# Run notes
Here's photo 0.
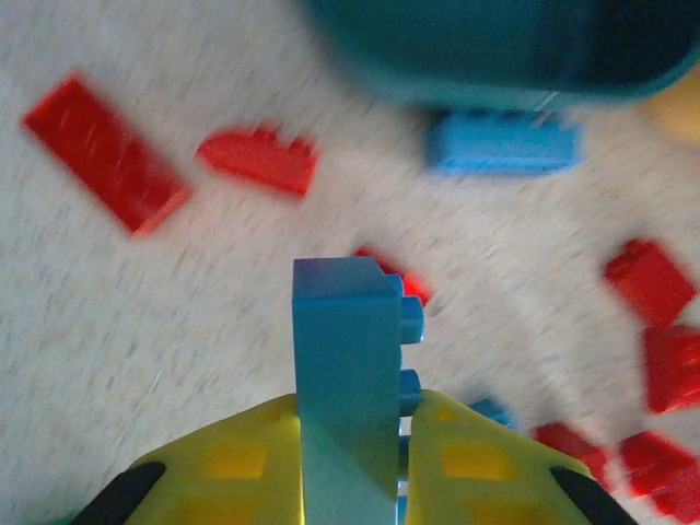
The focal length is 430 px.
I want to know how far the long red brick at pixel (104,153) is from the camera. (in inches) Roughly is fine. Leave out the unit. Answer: 7
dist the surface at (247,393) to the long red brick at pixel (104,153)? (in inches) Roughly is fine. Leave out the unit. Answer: 5
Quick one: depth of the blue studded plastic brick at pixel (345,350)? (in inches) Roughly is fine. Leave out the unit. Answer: 3
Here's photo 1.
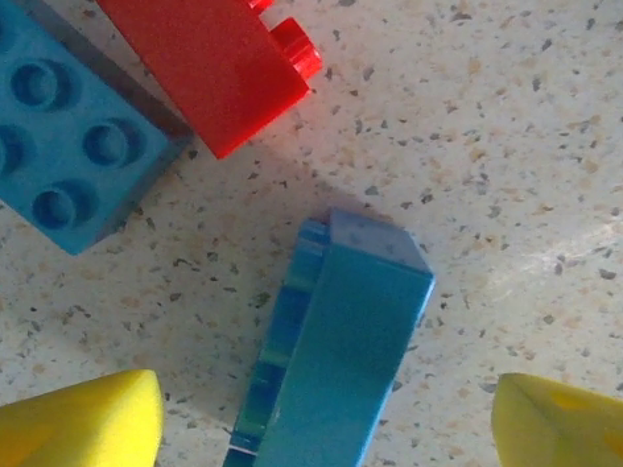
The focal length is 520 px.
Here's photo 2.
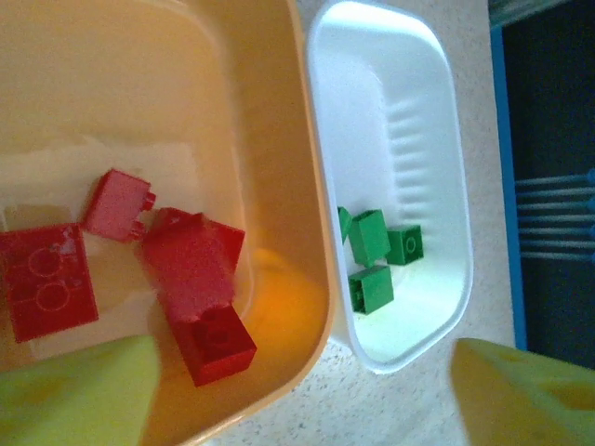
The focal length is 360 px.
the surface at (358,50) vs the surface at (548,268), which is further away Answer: surface at (548,268)
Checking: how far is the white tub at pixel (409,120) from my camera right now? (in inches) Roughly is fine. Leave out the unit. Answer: 13
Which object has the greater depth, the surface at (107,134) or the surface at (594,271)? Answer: surface at (594,271)
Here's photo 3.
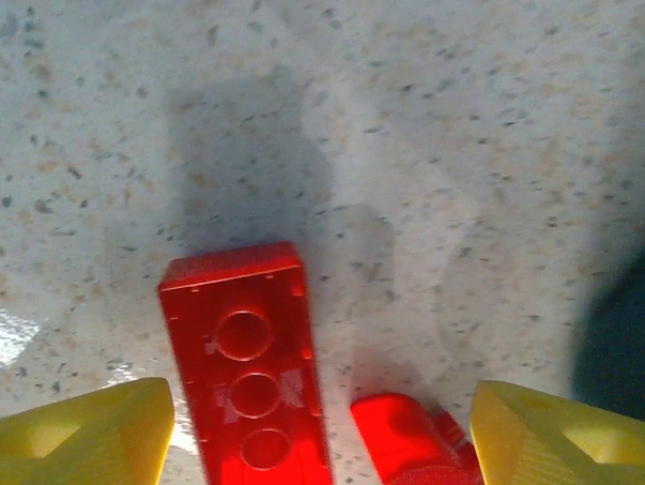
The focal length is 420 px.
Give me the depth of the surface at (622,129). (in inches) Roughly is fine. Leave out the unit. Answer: 5
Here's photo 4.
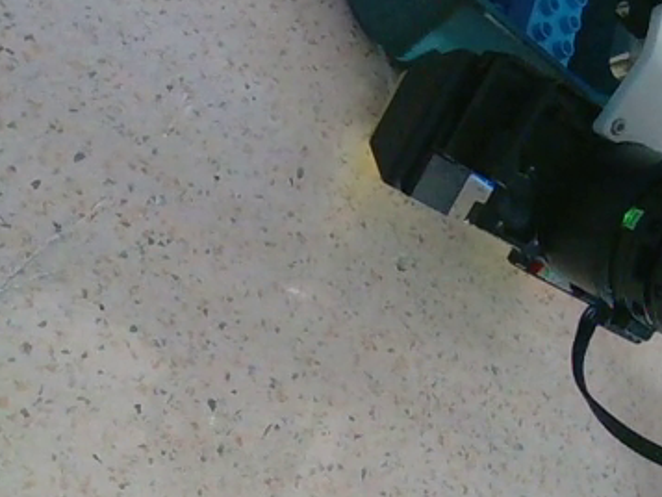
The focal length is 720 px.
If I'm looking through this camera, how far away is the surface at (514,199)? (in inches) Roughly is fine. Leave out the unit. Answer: 10
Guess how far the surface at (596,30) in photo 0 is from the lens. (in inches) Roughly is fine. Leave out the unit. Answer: 8
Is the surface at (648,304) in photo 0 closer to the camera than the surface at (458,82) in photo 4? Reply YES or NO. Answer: YES
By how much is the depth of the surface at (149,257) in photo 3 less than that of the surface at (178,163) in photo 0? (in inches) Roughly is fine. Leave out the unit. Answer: 4
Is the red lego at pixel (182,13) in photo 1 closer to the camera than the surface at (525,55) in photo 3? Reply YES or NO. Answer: YES
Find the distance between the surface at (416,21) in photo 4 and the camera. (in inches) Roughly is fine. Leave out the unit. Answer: 13
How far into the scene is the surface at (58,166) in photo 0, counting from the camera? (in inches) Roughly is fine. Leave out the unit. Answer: 8
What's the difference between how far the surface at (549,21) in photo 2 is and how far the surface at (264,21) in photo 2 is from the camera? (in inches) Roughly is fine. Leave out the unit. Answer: 11
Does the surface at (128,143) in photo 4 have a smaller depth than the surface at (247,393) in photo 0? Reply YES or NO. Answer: NO
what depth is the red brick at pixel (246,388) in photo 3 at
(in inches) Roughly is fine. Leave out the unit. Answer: 4
